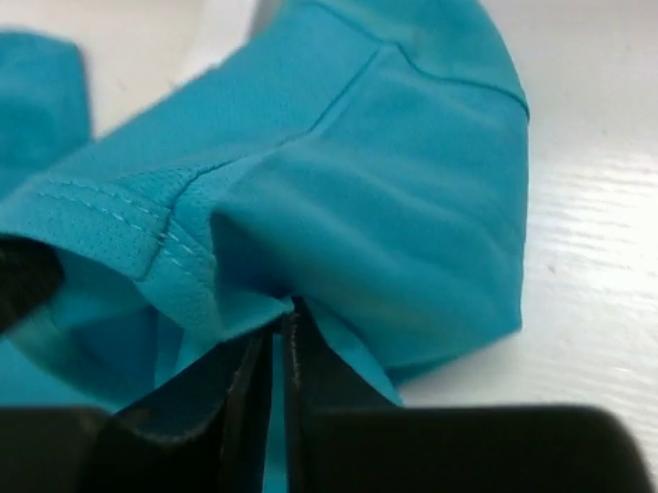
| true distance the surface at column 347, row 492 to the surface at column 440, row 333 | 13.6 cm |
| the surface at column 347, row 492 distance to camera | 3.1 cm |
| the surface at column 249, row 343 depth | 11.0 cm |
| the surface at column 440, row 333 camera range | 16.3 cm |
